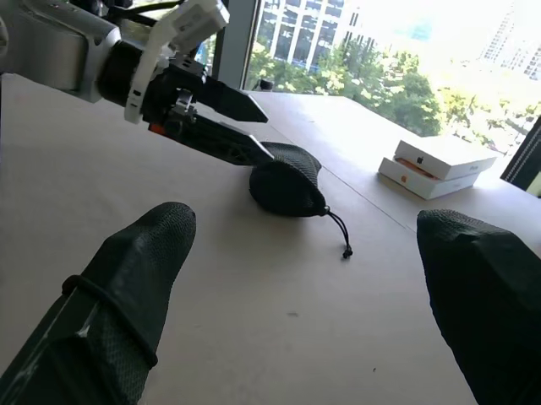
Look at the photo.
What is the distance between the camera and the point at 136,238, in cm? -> Looks like 7.3 centimeters.
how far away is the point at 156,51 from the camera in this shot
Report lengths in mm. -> I'd say 228 millimeters.
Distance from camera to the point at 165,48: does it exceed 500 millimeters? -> nope
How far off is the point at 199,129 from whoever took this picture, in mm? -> Looks like 258 millimeters.
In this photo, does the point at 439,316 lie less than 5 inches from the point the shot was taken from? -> yep
